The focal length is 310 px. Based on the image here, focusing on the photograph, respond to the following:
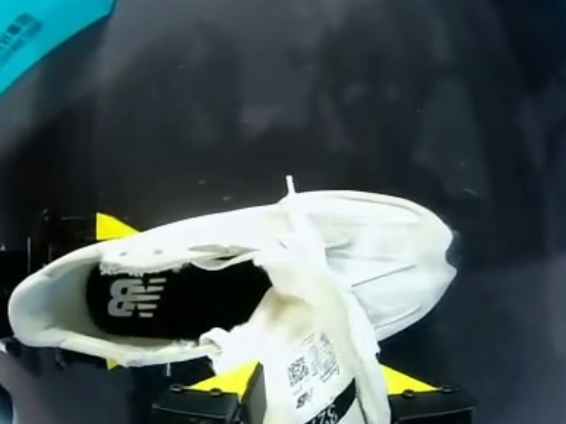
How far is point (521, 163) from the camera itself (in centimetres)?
19.8

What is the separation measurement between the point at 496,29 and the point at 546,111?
0.304ft

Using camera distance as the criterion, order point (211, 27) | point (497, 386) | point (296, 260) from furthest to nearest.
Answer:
1. point (211, 27)
2. point (497, 386)
3. point (296, 260)

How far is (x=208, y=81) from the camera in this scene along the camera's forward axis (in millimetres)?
245

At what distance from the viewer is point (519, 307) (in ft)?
0.627

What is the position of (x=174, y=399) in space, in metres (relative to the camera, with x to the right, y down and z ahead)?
(-0.035, 0.056, 0.077)

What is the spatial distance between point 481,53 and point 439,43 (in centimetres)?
4.2

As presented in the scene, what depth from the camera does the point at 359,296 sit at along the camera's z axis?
0.501ft

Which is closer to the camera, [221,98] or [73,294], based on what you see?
[73,294]

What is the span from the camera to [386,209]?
165 millimetres

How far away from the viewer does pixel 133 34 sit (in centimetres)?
26.5

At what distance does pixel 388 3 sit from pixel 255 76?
14.2cm

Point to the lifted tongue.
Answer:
(315, 402)

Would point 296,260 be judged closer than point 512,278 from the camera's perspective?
Yes

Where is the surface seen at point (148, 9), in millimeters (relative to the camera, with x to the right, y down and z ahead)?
(-154, -230, 265)

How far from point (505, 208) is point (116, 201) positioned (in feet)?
1.094

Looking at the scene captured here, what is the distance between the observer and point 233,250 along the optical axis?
0.133m

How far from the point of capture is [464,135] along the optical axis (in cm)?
20.8
